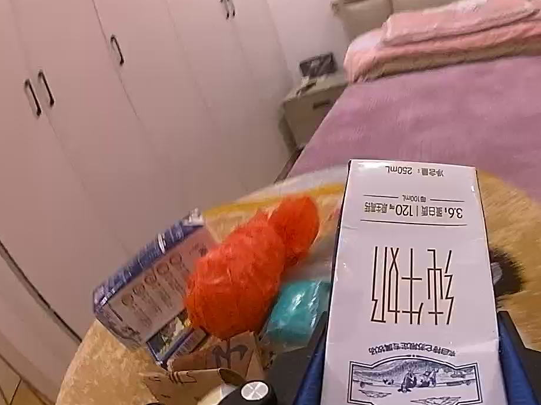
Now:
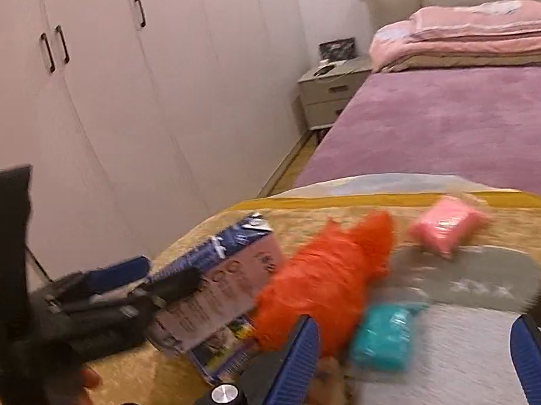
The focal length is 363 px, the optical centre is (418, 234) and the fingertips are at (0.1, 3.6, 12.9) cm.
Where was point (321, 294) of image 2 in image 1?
[235, 272]
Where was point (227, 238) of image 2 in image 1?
[169, 235]
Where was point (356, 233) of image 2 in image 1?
[274, 217]
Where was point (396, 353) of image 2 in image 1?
[302, 323]
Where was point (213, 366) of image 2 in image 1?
[164, 352]
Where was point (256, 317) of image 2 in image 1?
[188, 300]
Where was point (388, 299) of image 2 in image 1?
[304, 276]
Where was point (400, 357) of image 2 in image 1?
[306, 326]
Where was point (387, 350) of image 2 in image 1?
[295, 321]
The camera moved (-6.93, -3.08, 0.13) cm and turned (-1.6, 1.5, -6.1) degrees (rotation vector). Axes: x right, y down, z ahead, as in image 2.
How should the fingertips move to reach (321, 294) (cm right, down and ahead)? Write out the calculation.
In image 1: (235, 272)
Lens distortion: too large to triangulate
Depth: about 21.3 cm
Right of the camera: about -5.9 cm
Down from the camera: about 3.7 cm
From the fingertips = (right, down, depth) - fingertips = (-5.9, 3.7, 21.3) - (0.1, 3.6, 12.9) = (-6.0, 0.1, 8.4) cm
Would the fingertips close on that exact spot? no
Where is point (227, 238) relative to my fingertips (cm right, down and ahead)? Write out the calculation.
In image 1: (169, 235)
Lens distortion: too large to triangulate
Depth: about 23.9 cm
Right of the camera: about -13.9 cm
Down from the camera: about 0.3 cm
From the fingertips = (right, down, depth) - fingertips = (-13.9, 0.3, 23.9) - (0.1, 3.6, 12.9) = (-14.0, -3.3, 11.0) cm
Would the fingertips close on that exact spot? no
